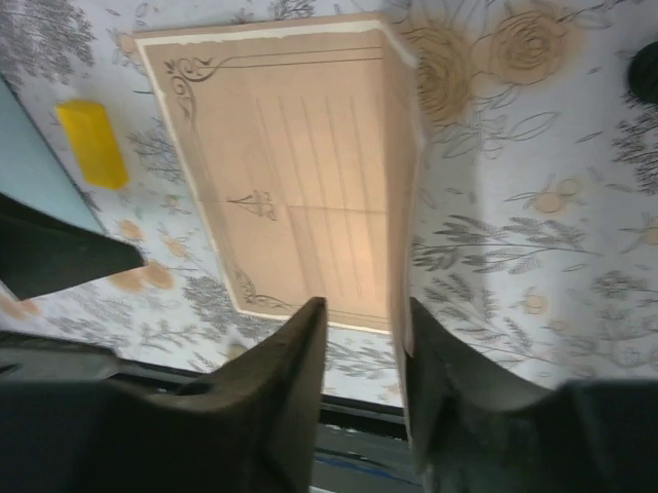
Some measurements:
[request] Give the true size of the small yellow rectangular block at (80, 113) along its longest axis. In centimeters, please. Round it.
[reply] 5 cm
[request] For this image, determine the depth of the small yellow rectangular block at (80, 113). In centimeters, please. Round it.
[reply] 25 cm
